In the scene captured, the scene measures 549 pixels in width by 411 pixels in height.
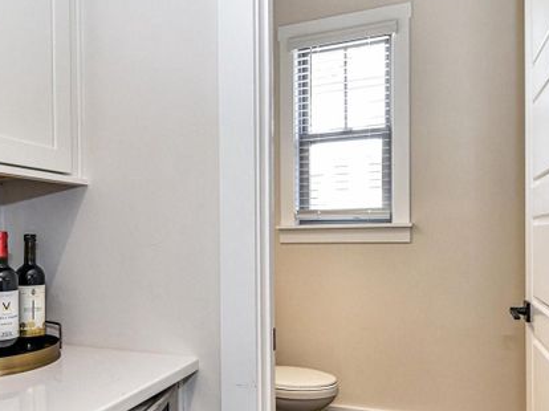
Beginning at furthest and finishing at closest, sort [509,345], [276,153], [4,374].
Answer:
[276,153]
[509,345]
[4,374]

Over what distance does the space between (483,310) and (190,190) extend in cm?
197

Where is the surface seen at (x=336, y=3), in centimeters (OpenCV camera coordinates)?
(33, -111, 307)

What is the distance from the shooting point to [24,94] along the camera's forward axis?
1.18m

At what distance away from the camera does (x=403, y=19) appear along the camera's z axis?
291cm

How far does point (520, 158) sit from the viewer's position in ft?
8.65

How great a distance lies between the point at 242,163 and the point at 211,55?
0.90 ft

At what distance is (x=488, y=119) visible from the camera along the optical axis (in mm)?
2717

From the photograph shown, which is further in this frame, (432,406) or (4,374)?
(432,406)

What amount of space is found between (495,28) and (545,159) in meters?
1.51

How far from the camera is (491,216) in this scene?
8.78 feet

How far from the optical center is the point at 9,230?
4.71ft

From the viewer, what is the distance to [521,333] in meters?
2.60

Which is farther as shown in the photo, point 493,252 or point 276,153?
point 276,153

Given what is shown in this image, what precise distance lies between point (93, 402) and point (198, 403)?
0.36 m

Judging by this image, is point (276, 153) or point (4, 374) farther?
point (276, 153)

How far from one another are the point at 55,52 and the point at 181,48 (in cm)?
31

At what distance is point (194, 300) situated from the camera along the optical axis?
122 centimetres

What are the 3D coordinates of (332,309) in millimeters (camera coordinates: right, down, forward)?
(321, 602, 2937)

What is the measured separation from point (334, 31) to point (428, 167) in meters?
0.94

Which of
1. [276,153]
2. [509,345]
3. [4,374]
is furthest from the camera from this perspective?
[276,153]

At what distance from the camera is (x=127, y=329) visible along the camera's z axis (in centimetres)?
127

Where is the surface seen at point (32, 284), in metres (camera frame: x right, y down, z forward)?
(-0.60, 0.20, 1.23)
